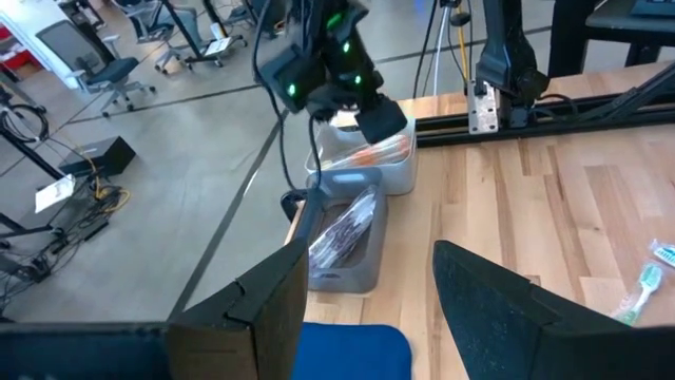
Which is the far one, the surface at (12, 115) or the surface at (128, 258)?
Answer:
surface at (12, 115)
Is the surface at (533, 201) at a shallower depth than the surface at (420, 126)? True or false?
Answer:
True
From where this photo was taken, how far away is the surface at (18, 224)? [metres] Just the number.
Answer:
2.49
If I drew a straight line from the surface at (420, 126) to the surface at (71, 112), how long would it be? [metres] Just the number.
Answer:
5.08
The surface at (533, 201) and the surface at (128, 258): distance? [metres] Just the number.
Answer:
2.30
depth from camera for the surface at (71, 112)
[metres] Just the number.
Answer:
4.24
